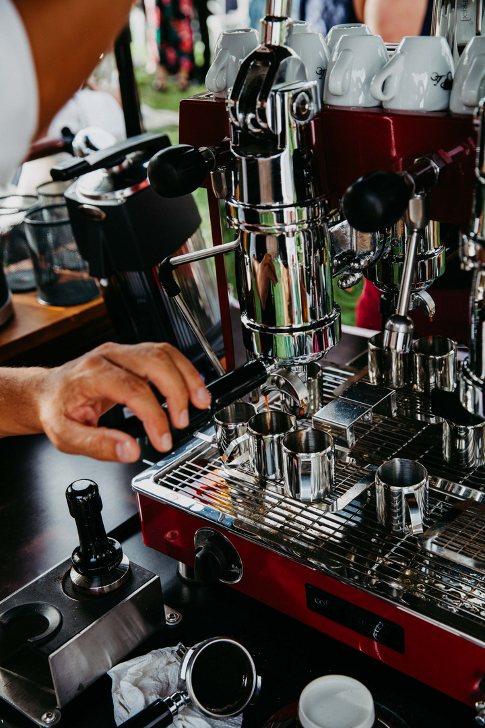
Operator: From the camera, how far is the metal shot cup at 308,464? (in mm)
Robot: about 1051 mm
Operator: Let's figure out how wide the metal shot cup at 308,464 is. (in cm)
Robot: about 4.9 cm
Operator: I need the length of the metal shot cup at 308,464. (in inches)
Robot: about 2.7 in
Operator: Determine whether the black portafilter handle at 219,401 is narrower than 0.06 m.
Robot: yep
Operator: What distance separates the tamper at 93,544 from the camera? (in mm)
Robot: about 1079 mm
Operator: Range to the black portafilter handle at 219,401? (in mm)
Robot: about 975 mm
